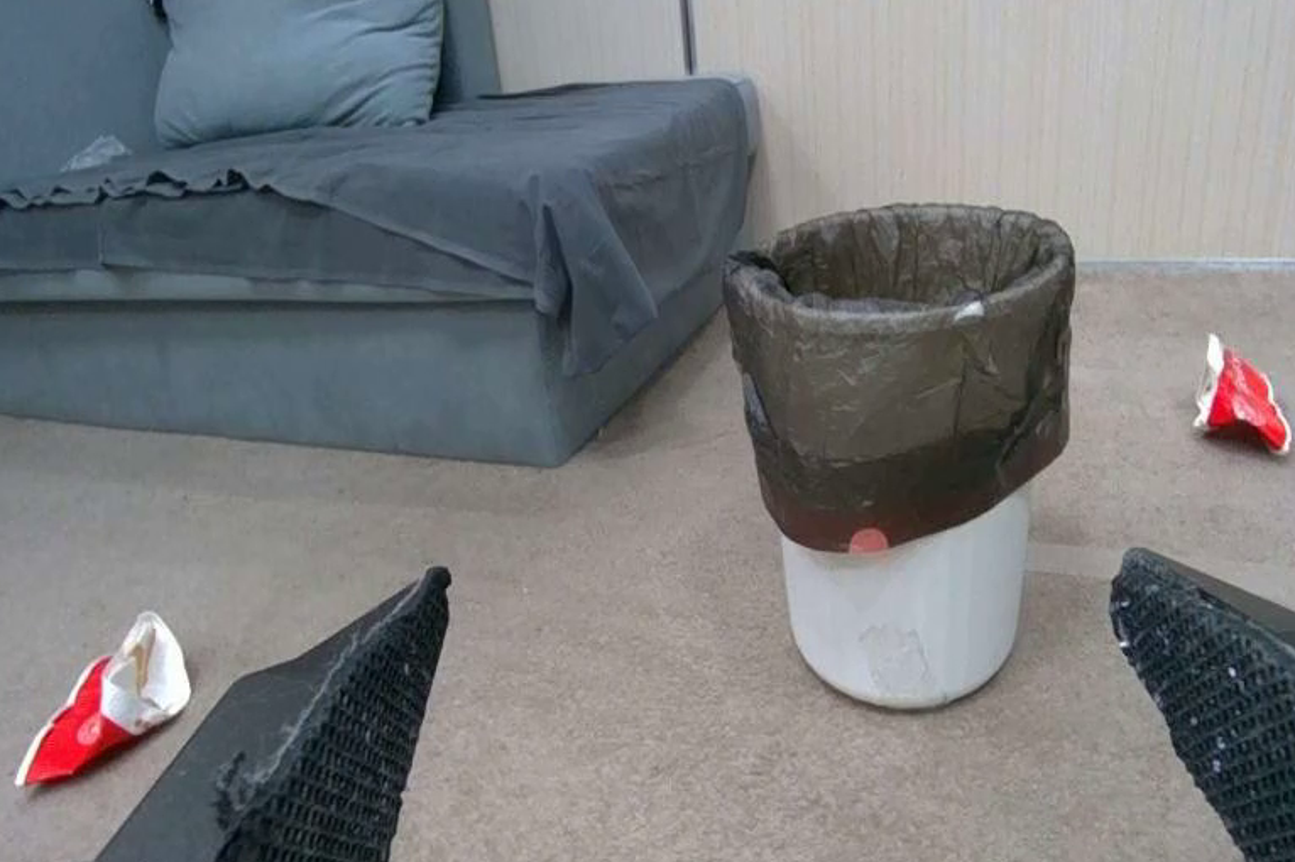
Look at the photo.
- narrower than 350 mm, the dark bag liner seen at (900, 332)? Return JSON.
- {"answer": true}
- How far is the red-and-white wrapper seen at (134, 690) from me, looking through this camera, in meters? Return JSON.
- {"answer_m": 0.691}
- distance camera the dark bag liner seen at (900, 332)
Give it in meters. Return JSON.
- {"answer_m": 0.531}
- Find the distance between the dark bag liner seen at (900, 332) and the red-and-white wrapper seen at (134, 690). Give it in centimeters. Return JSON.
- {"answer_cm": 65.8}
